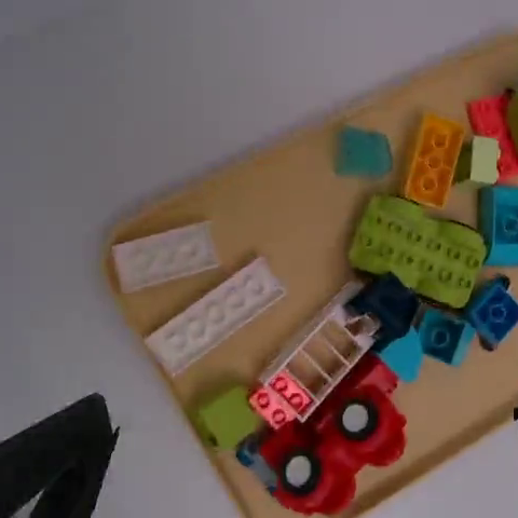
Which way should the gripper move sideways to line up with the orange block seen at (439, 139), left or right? right
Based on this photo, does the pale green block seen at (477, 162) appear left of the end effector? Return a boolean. false
